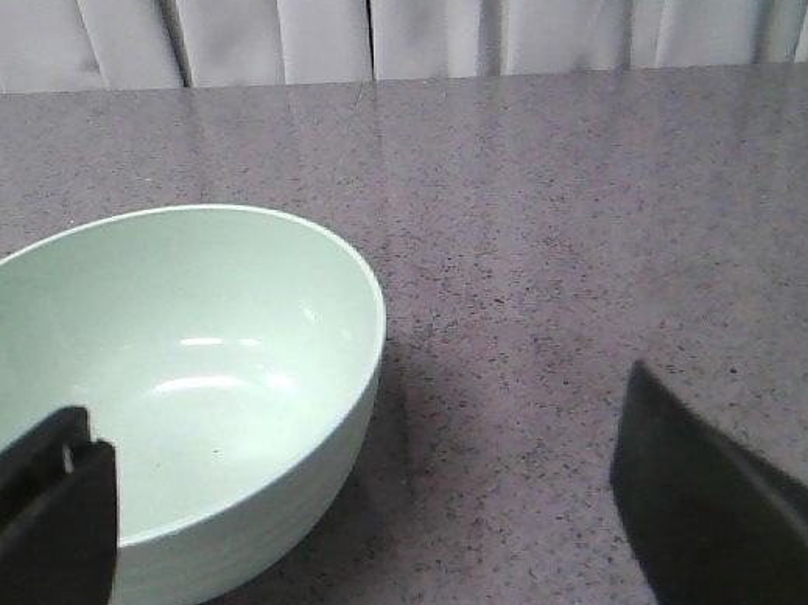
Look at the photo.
> you're the gripper. is the bowl at (131, 388) less than 63 cm from your fingertips?
yep
